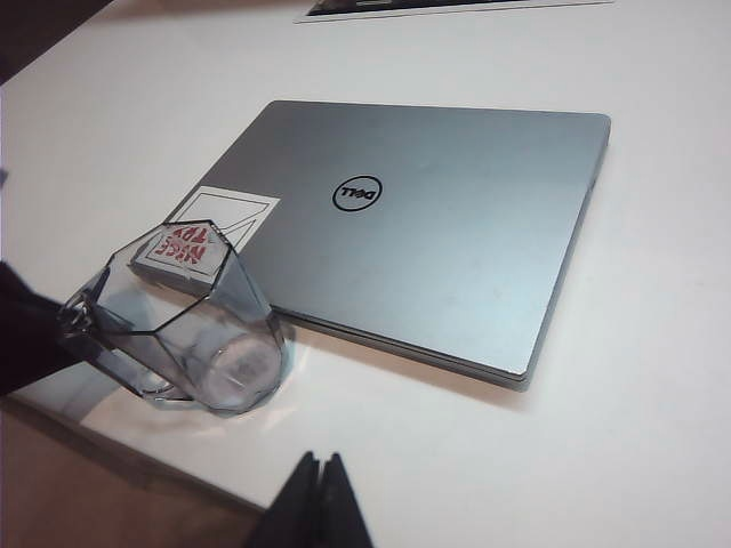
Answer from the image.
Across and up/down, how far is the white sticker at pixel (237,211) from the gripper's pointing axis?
left 10.9 centimeters / down 9.9 centimeters
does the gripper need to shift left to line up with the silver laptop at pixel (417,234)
no
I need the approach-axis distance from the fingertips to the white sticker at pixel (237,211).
about 32.7 centimeters
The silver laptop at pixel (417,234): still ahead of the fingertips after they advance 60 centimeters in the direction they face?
no
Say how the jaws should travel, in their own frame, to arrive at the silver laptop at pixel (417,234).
right 3.5 centimeters / down 8.3 centimeters / forward 25.7 centimeters
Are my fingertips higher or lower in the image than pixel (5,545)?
higher
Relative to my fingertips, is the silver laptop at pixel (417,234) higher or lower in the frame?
higher
